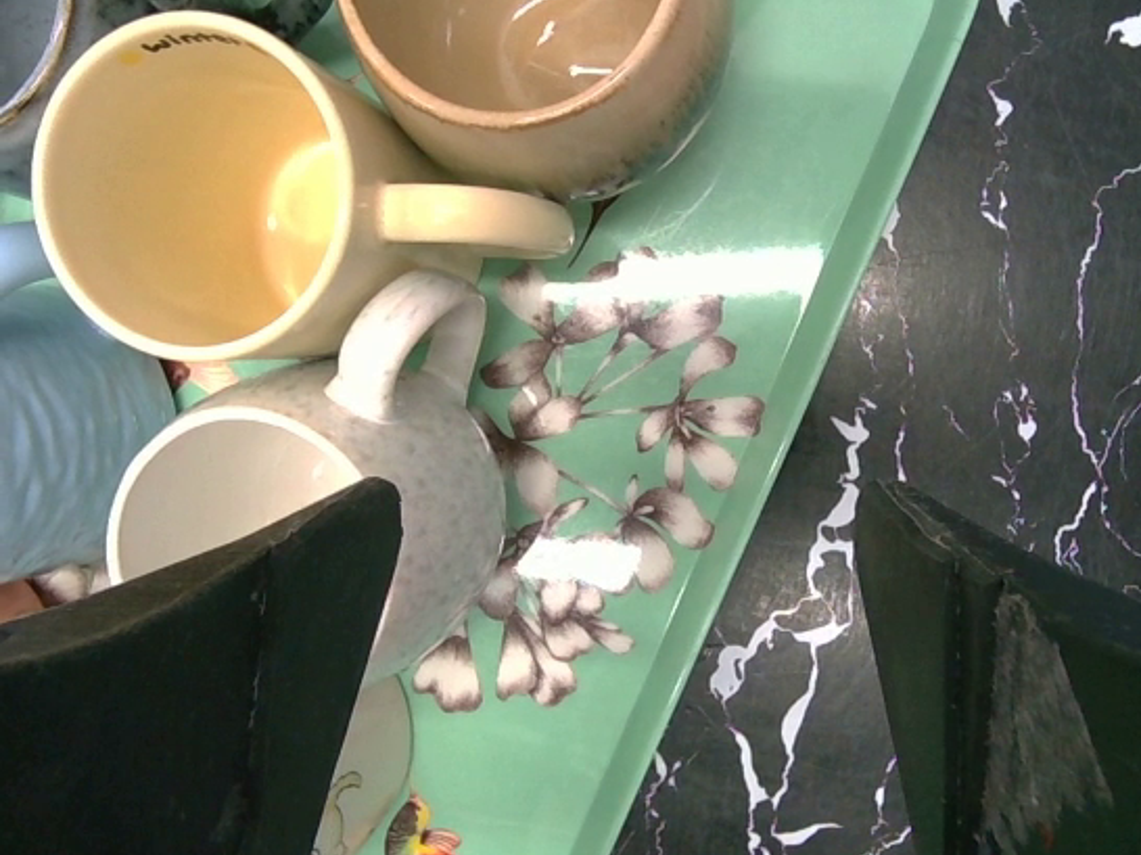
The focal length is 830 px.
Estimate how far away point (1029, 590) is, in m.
0.09
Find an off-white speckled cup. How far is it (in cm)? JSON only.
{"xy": [281, 450], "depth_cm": 24.5}
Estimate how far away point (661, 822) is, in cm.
29.6
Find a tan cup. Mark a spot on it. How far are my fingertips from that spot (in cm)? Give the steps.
Where the fingertips would meet: at (625, 493), depth ≈ 14.9 cm
Tan cup: at (540, 32), depth ≈ 26.4 cm
Forward = object depth − fingertip depth = 26.4 − 14.9 = 11.5 cm
Right of the fingertips ≈ -3.4 cm
Down from the fingertips ≈ -13.5 cm
Distance = √(forward² + right² + down²) = √(11.5² + (-3.4)² + (-13.5)²) = 18.1 cm
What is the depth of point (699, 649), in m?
0.27
